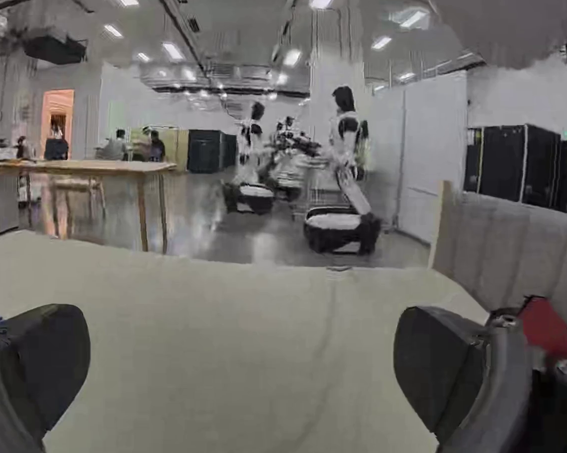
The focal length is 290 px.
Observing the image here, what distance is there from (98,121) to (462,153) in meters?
7.257

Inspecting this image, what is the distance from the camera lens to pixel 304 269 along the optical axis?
1.139m

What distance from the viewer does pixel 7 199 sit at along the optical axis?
73.92 inches

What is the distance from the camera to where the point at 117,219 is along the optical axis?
314.3 cm

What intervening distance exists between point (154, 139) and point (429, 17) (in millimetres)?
7999

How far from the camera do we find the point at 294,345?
2.179 ft

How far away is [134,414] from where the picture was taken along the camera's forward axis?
387mm

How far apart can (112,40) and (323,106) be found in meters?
6.719

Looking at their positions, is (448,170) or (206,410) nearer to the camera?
(206,410)

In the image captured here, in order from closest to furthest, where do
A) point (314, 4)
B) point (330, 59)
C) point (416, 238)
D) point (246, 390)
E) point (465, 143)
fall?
point (246, 390) → point (465, 143) → point (416, 238) → point (314, 4) → point (330, 59)

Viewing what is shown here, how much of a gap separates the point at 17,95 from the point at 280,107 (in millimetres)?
7580

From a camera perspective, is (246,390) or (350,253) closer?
(246,390)

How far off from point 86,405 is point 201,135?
8.086m

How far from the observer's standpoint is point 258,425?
42.7 cm

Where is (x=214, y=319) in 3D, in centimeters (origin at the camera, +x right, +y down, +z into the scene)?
(-17.8, 25.7, 73.8)

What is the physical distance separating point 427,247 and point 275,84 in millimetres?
6845

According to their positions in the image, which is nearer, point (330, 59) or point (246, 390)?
point (246, 390)

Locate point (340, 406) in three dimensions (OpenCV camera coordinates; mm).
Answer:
(116, 347, 480)

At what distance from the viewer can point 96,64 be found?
203.42 inches

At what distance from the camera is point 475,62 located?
6.088 meters

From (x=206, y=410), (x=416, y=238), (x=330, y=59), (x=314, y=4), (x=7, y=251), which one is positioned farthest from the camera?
(x=330, y=59)

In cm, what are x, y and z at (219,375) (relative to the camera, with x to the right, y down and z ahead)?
(-12.1, 31.4, 53.6)

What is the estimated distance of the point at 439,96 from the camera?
8.003 ft
